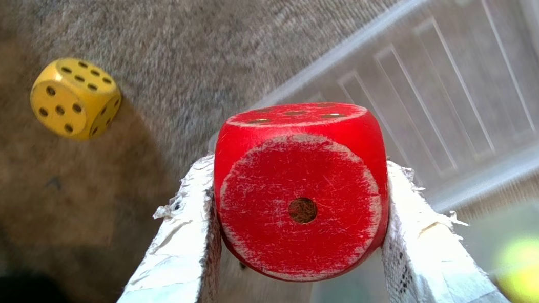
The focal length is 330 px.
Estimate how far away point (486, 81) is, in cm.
26.0
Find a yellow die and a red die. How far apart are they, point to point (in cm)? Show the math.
Yellow die: at (76, 99), depth ≈ 25.5 cm
Red die: at (300, 195), depth ≈ 9.4 cm
Gap in the image plane ≈ 17.4 cm
Depth gap = 25.5 - 9.4 = 16.1 cm
Distance = √(gap in the image plane² + depth gap²) = √(17.4² + 16.1²) = 23.7 cm
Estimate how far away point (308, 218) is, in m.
0.098
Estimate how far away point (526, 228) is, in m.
0.294
